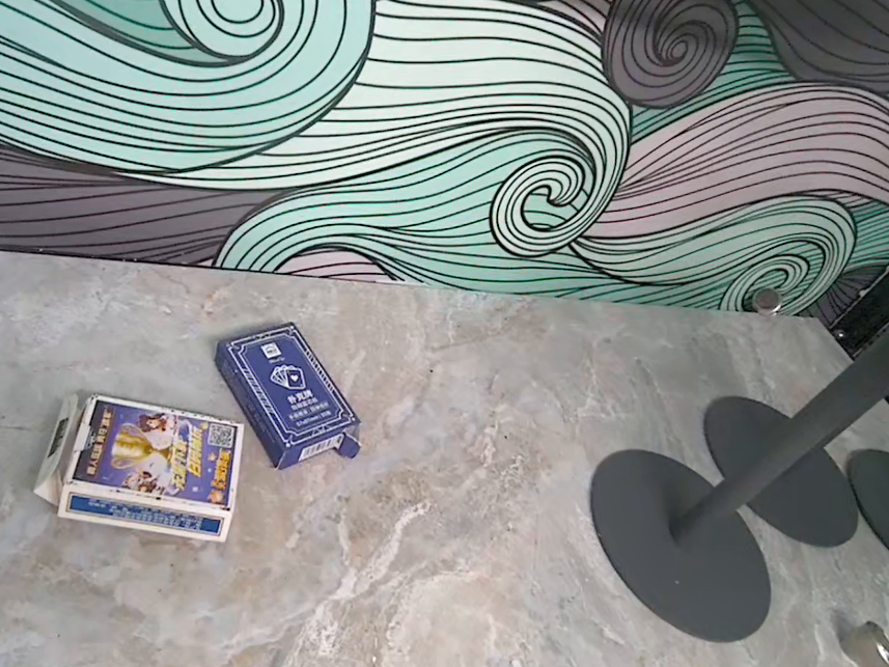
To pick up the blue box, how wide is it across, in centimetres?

Around 6.0cm

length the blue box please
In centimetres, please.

Around 9.2cm

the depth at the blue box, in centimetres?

Around 45.3cm

